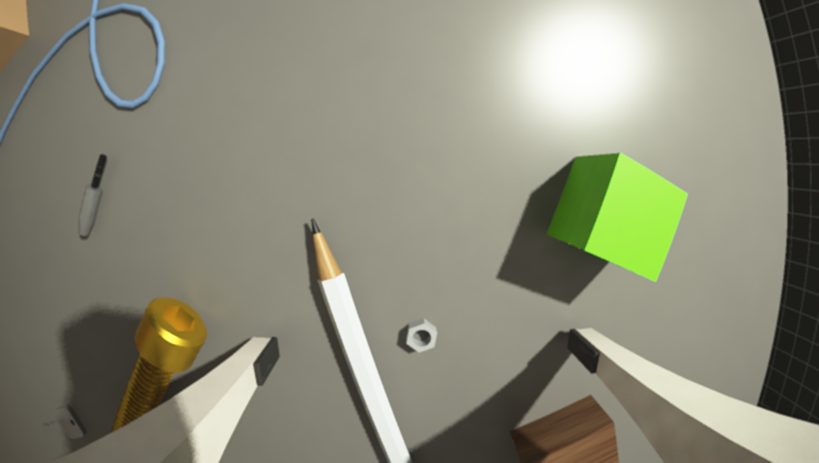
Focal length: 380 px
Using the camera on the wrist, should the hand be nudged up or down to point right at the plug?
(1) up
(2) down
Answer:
1
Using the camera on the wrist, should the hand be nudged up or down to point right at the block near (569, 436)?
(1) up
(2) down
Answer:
2
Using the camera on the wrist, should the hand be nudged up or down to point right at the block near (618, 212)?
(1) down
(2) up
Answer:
2
